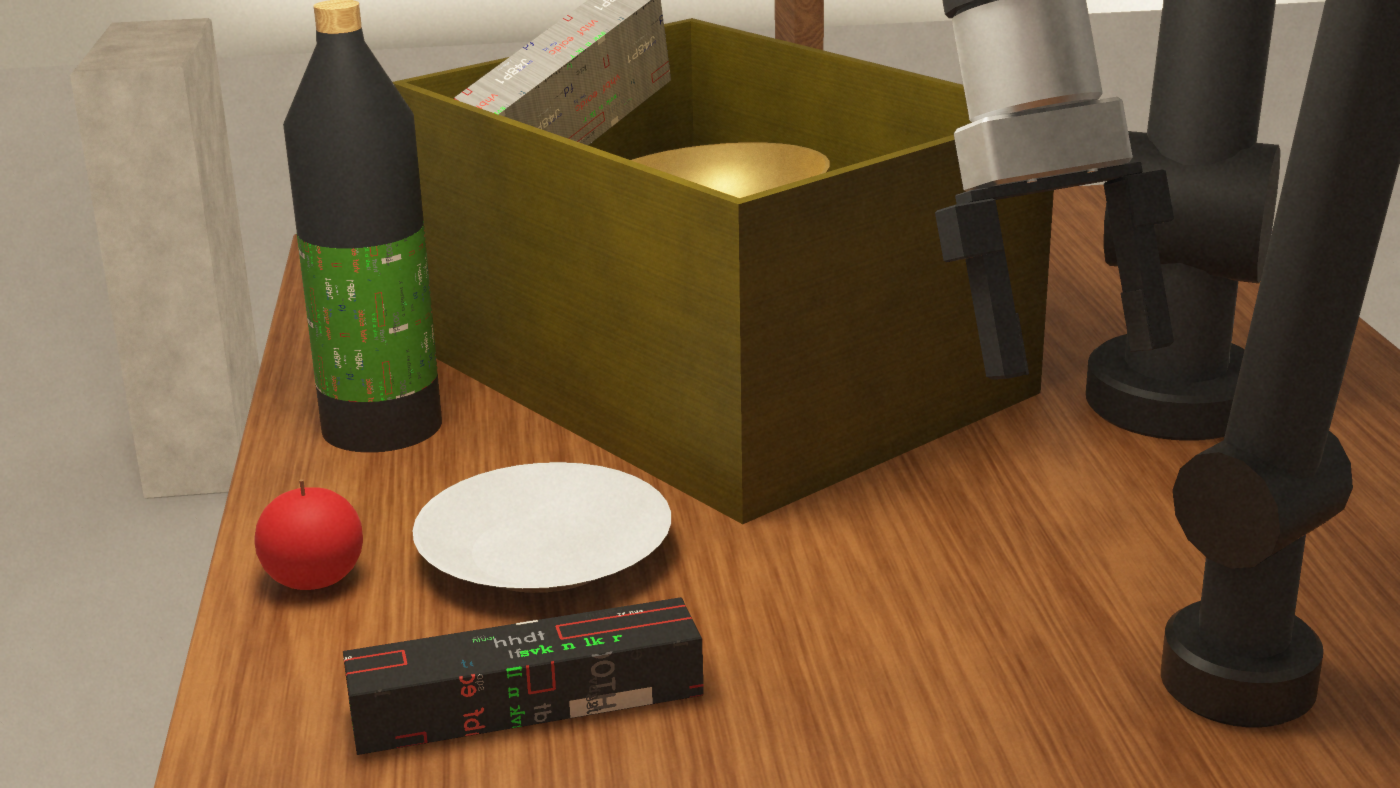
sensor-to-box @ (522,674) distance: 0.938 metres
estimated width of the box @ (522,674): 0.057 metres
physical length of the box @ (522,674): 0.190 metres
